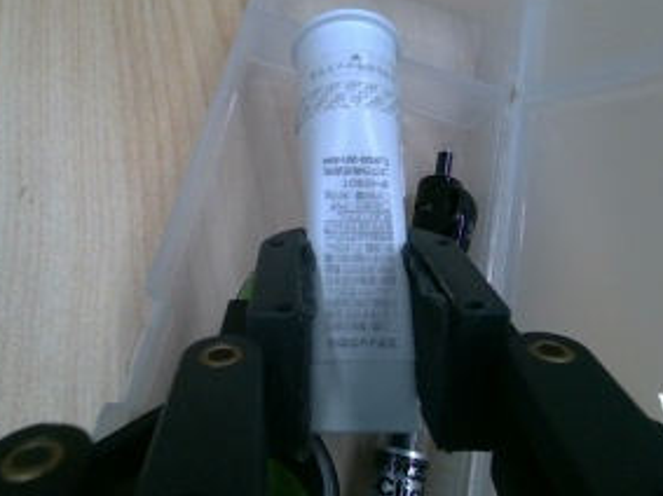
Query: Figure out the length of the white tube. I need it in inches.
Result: The longest side of the white tube is approximately 2.8 in.
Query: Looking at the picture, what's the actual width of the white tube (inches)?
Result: Side to side, the width of the white tube is about 0.6 in.
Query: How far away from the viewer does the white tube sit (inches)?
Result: The photo places the white tube at a depth of 2.9 in.
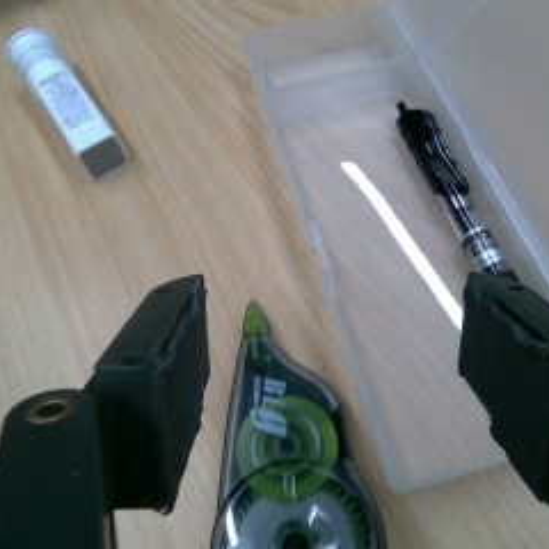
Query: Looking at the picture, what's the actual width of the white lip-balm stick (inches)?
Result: Side to side, the width of the white lip-balm stick is about 0.7 in.
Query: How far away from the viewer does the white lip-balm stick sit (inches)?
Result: The photo places the white lip-balm stick at a depth of 9.3 in.
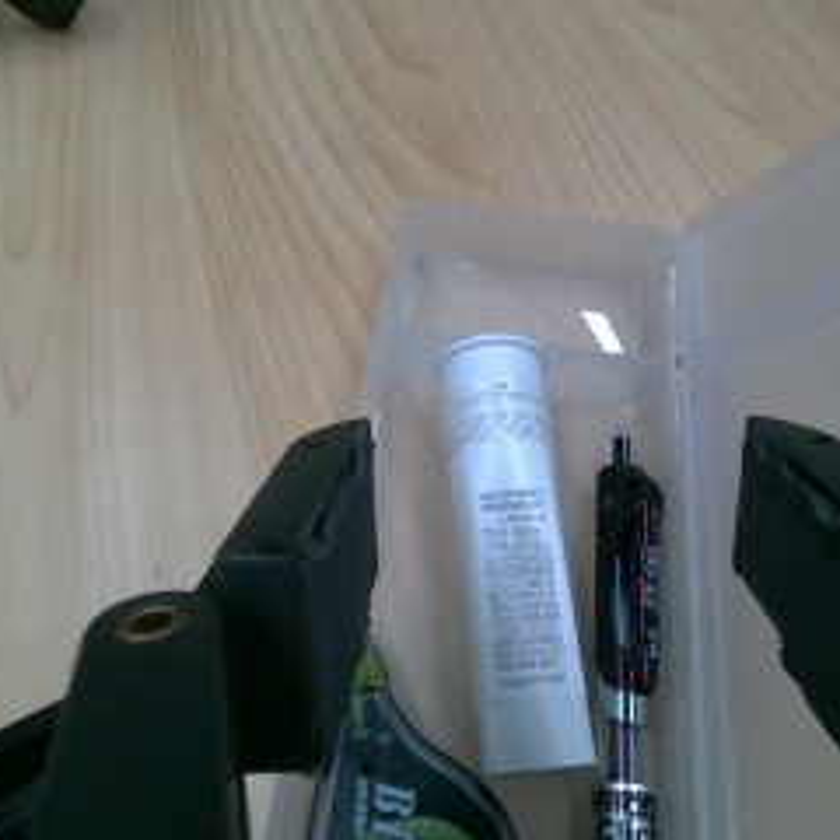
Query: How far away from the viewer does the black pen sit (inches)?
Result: The photo places the black pen at a depth of 6.7 in.
